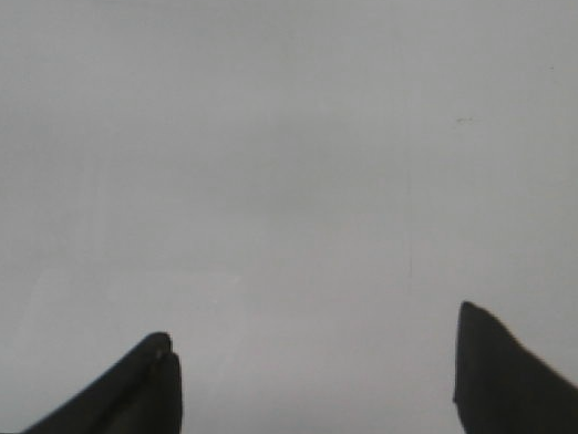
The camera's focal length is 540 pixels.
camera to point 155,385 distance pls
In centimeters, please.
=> Maybe 10 centimeters.
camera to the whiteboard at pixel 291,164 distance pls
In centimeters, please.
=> Maybe 32 centimeters.
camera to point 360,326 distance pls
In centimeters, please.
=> Maybe 36 centimeters.
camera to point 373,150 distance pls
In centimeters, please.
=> Maybe 32 centimeters.
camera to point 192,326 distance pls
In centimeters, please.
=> Maybe 37 centimeters.
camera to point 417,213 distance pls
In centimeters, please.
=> Maybe 33 centimeters.
